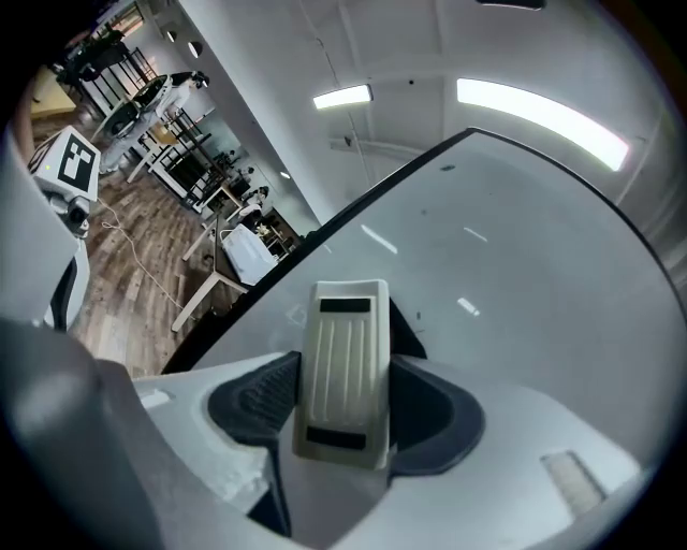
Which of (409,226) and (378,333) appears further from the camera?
(409,226)

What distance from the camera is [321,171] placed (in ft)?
13.906

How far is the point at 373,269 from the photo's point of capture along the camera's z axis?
0.167m

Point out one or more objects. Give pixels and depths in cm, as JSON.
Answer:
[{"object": "eraser", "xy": [344, 344], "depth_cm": 8.8}]

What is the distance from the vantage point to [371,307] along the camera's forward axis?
0.096 metres

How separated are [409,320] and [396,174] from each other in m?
0.193

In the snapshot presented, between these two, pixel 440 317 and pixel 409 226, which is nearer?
pixel 440 317

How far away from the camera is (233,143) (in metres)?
3.297

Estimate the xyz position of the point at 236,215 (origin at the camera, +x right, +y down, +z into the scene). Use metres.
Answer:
(-2.994, -1.646, 3.935)

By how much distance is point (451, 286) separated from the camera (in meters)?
0.134

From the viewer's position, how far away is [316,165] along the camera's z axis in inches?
160.63

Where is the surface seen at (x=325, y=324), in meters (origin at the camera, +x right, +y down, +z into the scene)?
(-0.011, 0.031, 0.095)

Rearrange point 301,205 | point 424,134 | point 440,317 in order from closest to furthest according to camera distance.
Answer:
1. point 440,317
2. point 424,134
3. point 301,205

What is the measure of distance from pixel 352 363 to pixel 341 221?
0.520 ft

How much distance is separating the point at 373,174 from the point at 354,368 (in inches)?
172.71

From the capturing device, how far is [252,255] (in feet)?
3.821

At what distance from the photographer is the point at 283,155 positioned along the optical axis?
349.4 cm

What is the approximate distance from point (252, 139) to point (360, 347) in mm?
5634
